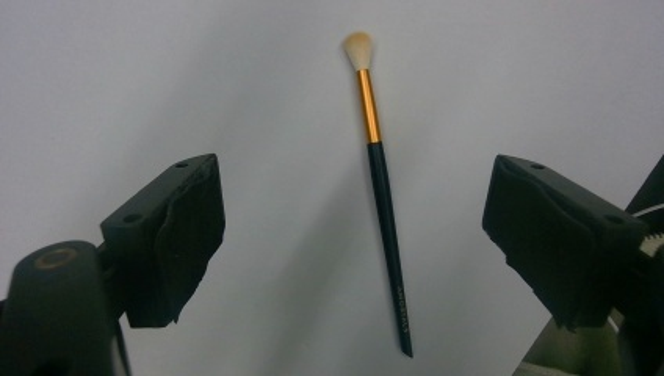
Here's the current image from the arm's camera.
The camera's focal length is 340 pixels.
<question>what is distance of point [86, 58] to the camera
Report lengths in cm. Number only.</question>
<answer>16.8</answer>
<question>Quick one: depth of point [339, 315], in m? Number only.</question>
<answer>0.174</answer>
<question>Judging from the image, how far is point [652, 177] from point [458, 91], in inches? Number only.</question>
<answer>4.4</answer>
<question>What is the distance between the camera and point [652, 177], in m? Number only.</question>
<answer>0.176</answer>
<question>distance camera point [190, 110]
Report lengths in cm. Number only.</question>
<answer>17.0</answer>
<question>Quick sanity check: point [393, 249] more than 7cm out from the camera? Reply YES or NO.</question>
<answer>YES</answer>
